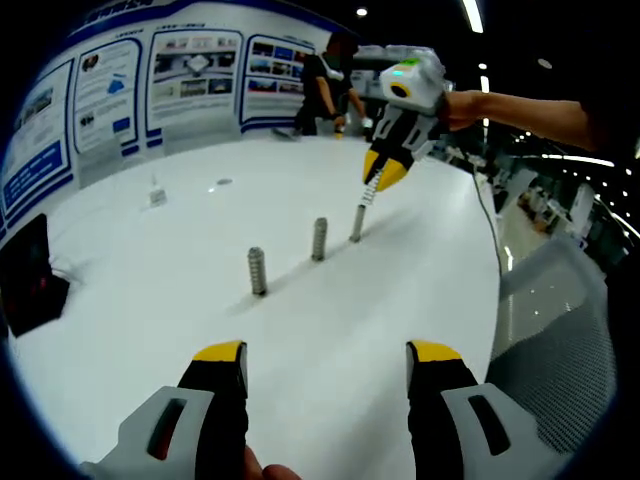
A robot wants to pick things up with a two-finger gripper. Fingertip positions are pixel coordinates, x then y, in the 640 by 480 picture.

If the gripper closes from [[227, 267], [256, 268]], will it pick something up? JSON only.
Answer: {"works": false, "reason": "finger_hits_object"}

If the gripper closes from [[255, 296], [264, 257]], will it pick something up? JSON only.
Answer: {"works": true}

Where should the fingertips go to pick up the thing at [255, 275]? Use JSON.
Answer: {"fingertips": [[244, 270], [272, 279]]}

